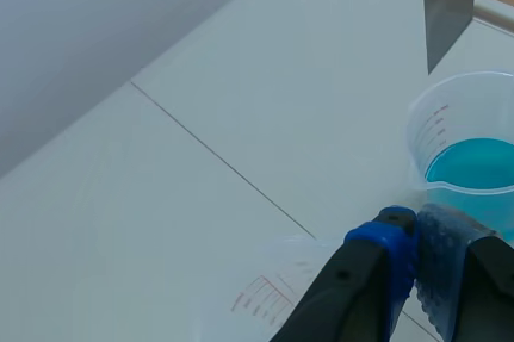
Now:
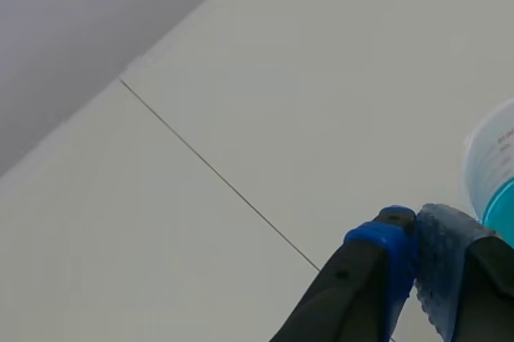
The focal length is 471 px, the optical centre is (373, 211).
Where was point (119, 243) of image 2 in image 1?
[132, 210]
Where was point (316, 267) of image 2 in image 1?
[297, 222]
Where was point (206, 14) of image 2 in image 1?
[206, 31]
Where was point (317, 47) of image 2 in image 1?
[300, 57]
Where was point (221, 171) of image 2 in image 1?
[219, 152]
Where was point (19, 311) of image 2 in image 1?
[43, 265]
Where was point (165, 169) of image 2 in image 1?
[171, 152]
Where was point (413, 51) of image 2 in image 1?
[376, 61]
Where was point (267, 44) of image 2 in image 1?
[258, 55]
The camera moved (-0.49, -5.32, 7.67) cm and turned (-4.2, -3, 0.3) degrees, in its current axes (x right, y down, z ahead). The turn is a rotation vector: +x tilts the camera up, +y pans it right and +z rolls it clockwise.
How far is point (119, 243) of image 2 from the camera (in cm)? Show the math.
Match in image 1: (132, 210)
Lens distortion: small
Corrected for the turn = (132, 210) rotated by (4.2, 3, -0.3) degrees = (162, 177)
Shift in y = 177 − 243 = -66 px
Pixels from centre = 177 − 211 = -34 px
Depth = (focal length × move down − pixels from centre × move ahead) / shift = (471 × (-5.32) − (-34) × 7.67) / (-66) = (-2505.72 − (-260.78)) / (-66) = -2244.94 / (-66) = 34.0 cm
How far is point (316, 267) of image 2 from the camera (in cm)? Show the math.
Match in image 1: (297, 222)
Lens distortion: small
Corrected for the turn = (297, 222) rotated by (4.2, 3, -0.3) degrees = (322, 188)
Shift in y = 188 − 267 = -79 px
Pixels from centre = 188 − 211 = -23 px
Depth = (focal length × move down − pixels from centre × move ahead) / shift = (471 × (-5.32) − (-23) × 7.67) / (-79) = (-2505.72 − (-176.41)) / (-79) = -2329.31 / (-79) = 29.5 cm
